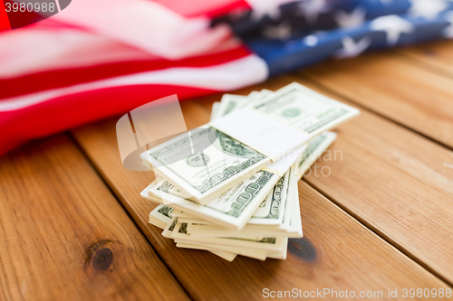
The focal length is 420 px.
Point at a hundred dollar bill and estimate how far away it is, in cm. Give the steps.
Position in the image: (220, 205)
Opposite edges: (142, 196), (265, 196)
Span in the image = 265 − 142 = 123 px
True span ≈ 8.6 cm
Depth = focal length × true span ÷ span in the image = 420 × 8.6 ÷ 123 = 29.4 cm
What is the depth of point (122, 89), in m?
0.423
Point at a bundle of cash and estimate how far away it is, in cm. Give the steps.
Position in the image: (242, 172)
Opposite edges: (166, 237), (332, 99)
Span in the image = √((332 − 166)² + (237 − 99)²) = 216 px
True span ≈ 16.5 cm
Depth = focal length × true span ÷ span in the image = 420 × 16.5 ÷ 216 = 32.1 cm
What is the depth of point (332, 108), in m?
0.400
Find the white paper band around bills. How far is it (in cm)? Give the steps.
Position in the image: (261, 133)
Opposite edges: (211, 121), (303, 144)
Span in the image = √((303 − 211)² + (144 − 121)²) = 95 px
True span ≈ 8.1 cm
Depth = focal length × true span ÷ span in the image = 420 × 8.1 ÷ 95 = 35.8 cm
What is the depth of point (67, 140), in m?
0.415
